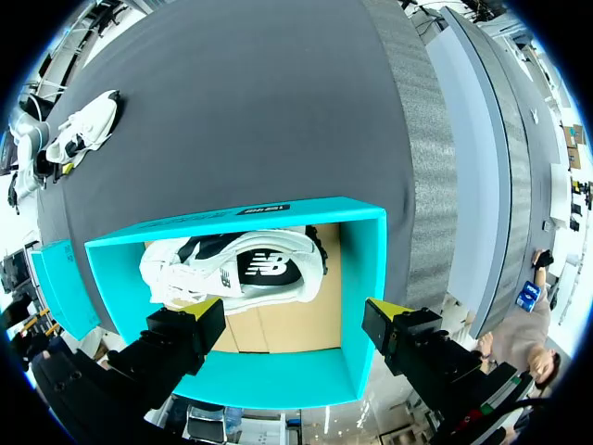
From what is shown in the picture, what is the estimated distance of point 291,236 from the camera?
0.683 feet

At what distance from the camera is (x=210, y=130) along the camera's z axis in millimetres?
257

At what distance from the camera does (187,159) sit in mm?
265

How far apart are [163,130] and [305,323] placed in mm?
424

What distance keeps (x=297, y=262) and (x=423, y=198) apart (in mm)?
258

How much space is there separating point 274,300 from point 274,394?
198 millimetres

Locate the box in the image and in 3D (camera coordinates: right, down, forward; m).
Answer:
[357, 279], at (0.074, 0.063, 0.219)

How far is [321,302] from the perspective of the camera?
1.023 ft

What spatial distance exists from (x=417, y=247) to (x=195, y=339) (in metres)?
0.356

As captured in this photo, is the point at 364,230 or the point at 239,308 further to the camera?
the point at 239,308

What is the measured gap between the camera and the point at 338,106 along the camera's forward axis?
0.253 meters

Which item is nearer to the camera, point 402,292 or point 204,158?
point 204,158

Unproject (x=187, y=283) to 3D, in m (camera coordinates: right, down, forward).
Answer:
(-0.129, 0.068, 0.204)

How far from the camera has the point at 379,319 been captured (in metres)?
0.083

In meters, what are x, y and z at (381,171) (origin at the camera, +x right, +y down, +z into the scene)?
(0.133, -0.086, 0.274)

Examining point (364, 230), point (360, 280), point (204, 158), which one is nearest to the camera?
point (364, 230)

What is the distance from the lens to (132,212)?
0.918 ft

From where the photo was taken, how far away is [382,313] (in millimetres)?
83
